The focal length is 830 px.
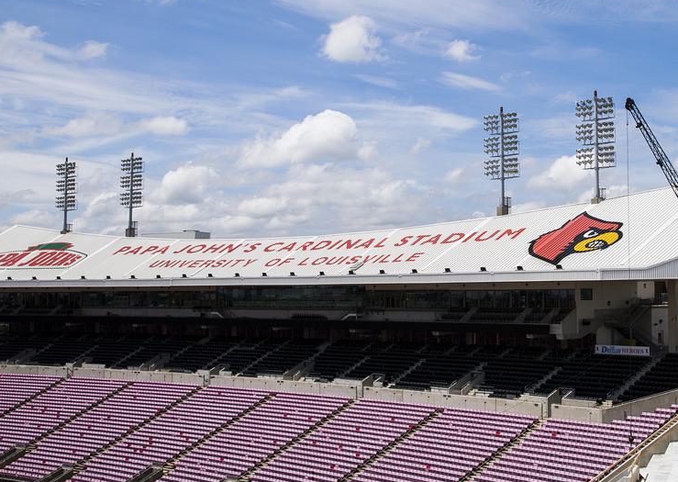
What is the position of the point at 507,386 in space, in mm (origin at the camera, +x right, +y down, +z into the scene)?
(7224, 6200, 35470)

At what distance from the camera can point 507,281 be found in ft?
115

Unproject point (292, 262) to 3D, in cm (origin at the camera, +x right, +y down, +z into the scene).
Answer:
(-262, 118, 4666)

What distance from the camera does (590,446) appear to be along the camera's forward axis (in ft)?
91.3

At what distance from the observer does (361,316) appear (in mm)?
44958

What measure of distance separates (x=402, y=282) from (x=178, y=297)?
63.8 ft

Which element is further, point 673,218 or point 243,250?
point 243,250

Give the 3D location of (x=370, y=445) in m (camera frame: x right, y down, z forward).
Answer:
(1.22, 7.99, 32.57)

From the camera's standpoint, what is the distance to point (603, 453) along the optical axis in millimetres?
27109

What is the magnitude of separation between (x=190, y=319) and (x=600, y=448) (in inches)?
1194

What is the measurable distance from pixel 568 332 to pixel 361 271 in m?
10.4

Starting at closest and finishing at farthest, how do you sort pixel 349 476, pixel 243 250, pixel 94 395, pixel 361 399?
pixel 349 476 → pixel 361 399 → pixel 94 395 → pixel 243 250

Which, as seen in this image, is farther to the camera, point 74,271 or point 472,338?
point 74,271

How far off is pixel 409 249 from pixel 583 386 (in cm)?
1317

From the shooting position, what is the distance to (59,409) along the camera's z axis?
4341 cm

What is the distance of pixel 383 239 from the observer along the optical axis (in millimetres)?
47030

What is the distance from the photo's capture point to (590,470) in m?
26.2

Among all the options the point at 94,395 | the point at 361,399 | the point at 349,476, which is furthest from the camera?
the point at 94,395

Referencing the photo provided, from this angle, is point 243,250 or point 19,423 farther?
point 243,250

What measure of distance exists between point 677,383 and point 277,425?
54.5 feet

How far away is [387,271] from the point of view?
40.4 metres

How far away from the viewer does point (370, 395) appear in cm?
3742

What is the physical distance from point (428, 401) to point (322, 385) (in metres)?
6.09
